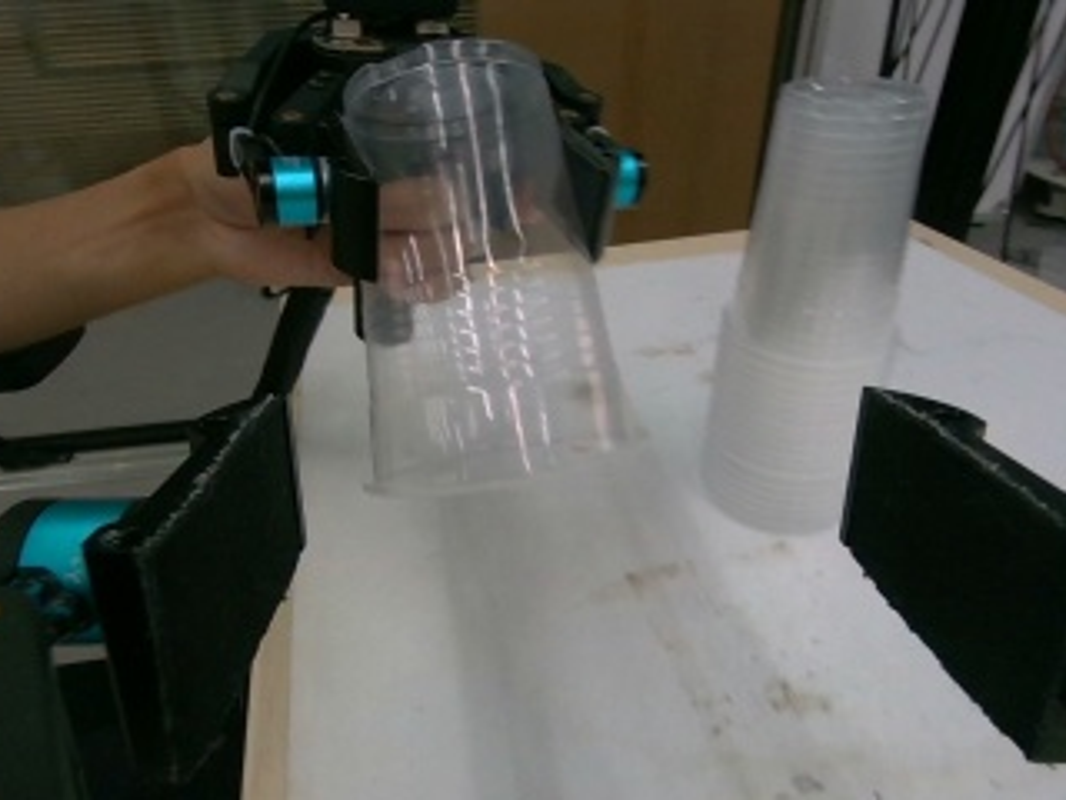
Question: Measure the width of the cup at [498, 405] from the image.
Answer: 49 millimetres.

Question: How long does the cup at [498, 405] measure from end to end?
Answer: 92 millimetres.

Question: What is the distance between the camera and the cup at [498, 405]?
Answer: 148 millimetres.

